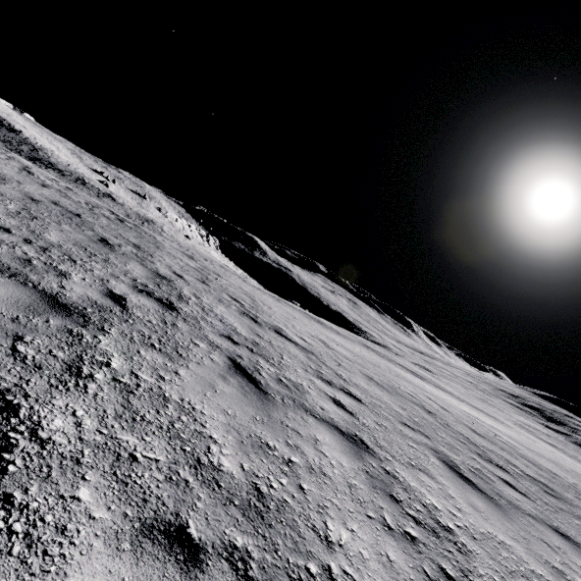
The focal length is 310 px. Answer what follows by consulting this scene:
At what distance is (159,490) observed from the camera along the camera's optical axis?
2077mm

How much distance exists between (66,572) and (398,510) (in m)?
3.05

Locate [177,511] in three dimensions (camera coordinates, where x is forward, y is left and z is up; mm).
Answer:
(1992, 722, -1419)

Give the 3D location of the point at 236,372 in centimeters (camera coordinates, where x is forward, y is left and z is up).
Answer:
(455, 79, -120)

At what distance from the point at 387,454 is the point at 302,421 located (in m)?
1.47

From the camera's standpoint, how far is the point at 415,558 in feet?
8.86

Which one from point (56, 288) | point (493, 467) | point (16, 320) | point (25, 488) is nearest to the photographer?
point (25, 488)

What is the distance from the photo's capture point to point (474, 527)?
3794 mm

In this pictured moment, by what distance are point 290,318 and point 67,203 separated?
860 centimetres

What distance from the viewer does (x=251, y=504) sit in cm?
235

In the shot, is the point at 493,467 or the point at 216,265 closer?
the point at 493,467

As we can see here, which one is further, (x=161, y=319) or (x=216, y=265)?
(x=216, y=265)

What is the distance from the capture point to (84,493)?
181cm

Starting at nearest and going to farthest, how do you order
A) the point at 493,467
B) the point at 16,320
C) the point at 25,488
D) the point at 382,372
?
the point at 25,488 → the point at 16,320 → the point at 493,467 → the point at 382,372

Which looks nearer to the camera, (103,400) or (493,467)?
(103,400)

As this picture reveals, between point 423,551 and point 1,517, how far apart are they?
3.23 metres

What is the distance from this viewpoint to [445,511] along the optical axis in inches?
149

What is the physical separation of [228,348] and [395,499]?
318 cm

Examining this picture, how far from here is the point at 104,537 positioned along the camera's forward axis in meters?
1.64

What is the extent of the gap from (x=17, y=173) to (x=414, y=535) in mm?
14115

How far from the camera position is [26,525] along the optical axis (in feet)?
4.97

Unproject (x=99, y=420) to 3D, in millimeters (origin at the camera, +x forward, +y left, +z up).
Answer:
(2389, 1450, -996)

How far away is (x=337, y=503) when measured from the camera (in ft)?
9.42
